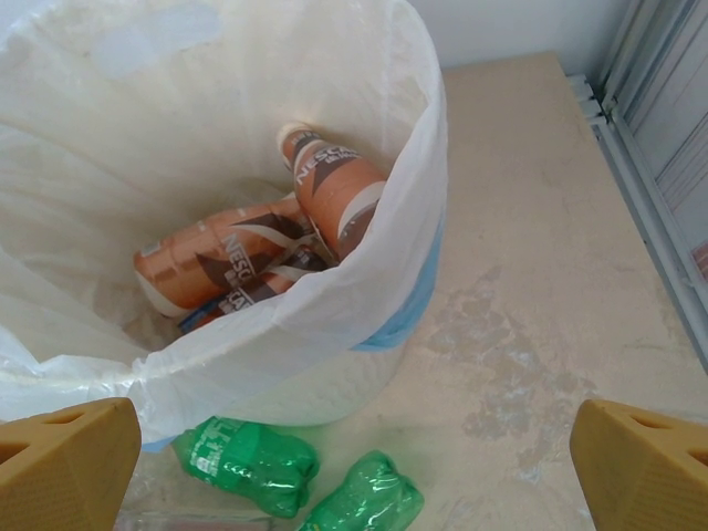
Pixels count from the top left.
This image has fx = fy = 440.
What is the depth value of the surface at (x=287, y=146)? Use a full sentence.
In this image, the depth of the surface at (x=287, y=146) is roughly 34.3 cm.
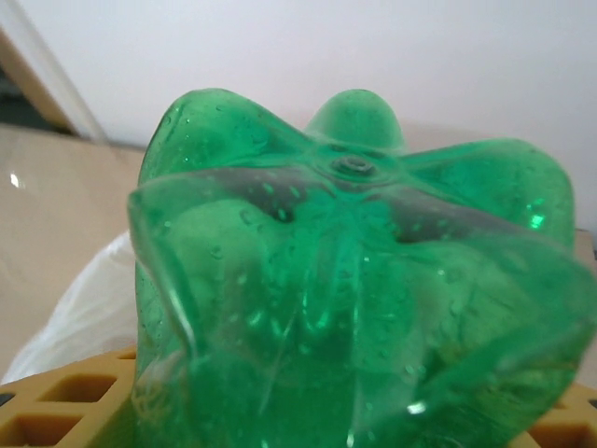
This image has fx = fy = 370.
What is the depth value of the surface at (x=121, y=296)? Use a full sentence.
In this image, the depth of the surface at (x=121, y=296) is roughly 23.0 cm.
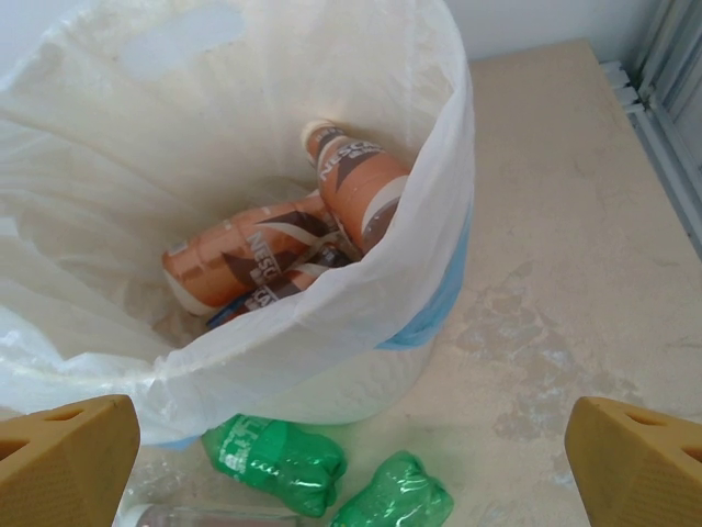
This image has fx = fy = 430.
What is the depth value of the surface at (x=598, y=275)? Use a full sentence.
In this image, the depth of the surface at (x=598, y=275) is roughly 42.3 cm.
